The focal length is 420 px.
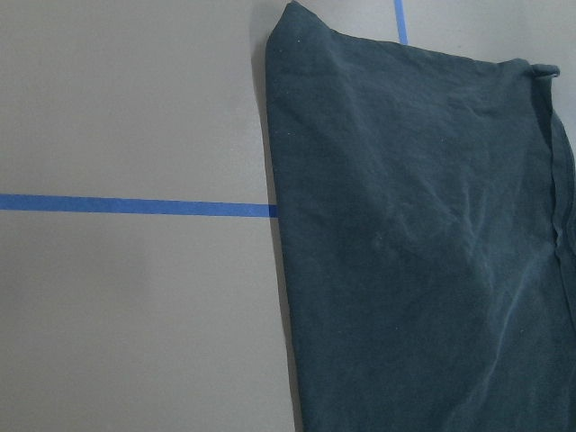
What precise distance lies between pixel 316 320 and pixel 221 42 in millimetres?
229

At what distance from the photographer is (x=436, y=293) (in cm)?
34.0

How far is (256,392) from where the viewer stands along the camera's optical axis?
28.3cm

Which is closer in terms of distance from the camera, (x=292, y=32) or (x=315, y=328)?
(x=315, y=328)

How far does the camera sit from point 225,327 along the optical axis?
0.934 ft

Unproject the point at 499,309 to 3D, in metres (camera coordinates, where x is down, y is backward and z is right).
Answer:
(0.079, -0.362, 0.182)

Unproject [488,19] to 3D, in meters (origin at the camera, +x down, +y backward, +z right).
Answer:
(-0.225, -0.472, 0.226)

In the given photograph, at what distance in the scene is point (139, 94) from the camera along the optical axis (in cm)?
29.9

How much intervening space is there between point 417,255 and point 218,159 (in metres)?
0.175

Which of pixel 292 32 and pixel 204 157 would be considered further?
pixel 292 32

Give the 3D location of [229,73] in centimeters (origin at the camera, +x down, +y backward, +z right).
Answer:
(-11.4, -33.0, -4.6)

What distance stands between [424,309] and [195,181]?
0.205 m

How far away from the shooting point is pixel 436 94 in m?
0.405

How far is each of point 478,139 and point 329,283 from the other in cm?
21.6

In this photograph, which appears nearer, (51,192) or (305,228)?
(51,192)

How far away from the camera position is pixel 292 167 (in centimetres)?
31.9

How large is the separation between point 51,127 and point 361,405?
28.6cm

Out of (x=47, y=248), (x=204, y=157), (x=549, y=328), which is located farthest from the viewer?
(x=549, y=328)

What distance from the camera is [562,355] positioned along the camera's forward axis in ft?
1.267

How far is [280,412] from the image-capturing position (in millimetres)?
286

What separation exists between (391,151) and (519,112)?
188mm

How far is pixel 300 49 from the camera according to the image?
0.335 metres

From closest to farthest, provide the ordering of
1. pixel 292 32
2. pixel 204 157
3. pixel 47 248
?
1. pixel 47 248
2. pixel 204 157
3. pixel 292 32
